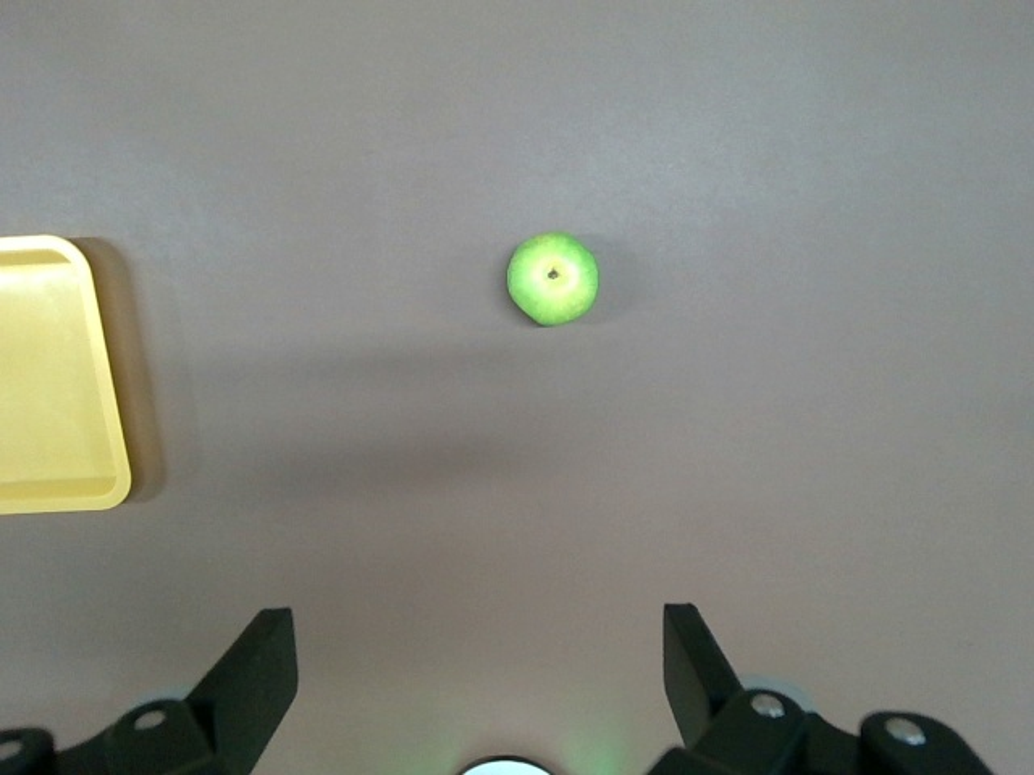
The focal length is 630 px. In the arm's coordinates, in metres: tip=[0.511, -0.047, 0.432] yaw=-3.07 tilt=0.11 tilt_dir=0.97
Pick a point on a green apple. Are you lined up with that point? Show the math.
Green apple: at (554, 278)
Going straight down, the gripper lands at: (535, 361)
Offset right in the picture ~ 0.020 m
Offset up in the picture ~ 0.078 m
Picture right, in the arm's axes = (cos(yaw), sin(yaw)) = (cos(-3.07), sin(-3.07)) = (-0.997, -0.072)
Picture up, in the arm's axes = (-sin(yaw), cos(yaw)) = (0.072, -0.997)
Move = offset right * picture right + offset up * picture up = 0.020 * (-0.997, -0.072) + 0.078 * (0.072, -0.997) = (-0.014, -0.079) m
Goal = tip + move = (0.511, -0.047) + (-0.014, -0.079) = (0.497, -0.126) m
Distance to move = sqrt((-0.014)**2 + (-0.079)**2) = 0.080 m
Lined up (within 0.02 m)? 0.080 >= 0.02, so no
